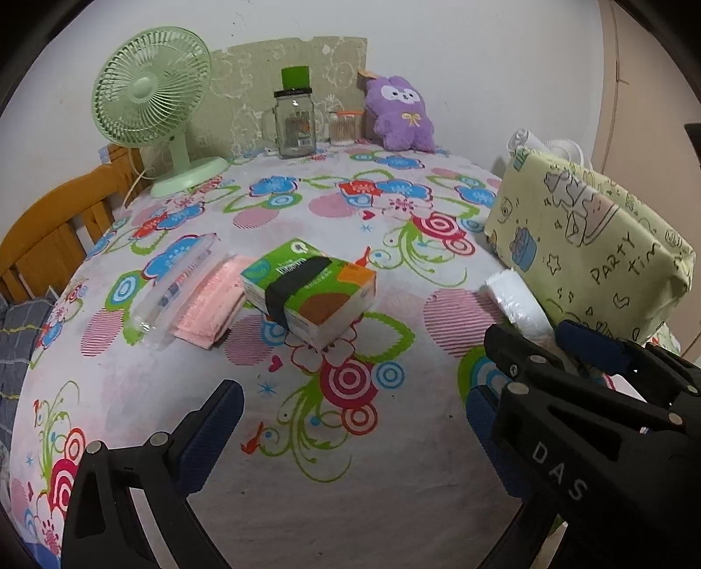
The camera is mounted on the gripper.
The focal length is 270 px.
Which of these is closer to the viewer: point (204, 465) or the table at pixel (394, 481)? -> point (204, 465)
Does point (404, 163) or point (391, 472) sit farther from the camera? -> point (404, 163)
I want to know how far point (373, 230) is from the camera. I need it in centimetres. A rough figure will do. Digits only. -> 24
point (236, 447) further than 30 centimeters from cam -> No.
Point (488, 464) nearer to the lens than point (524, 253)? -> Yes.
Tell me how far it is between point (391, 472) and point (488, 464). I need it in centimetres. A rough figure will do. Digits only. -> 5
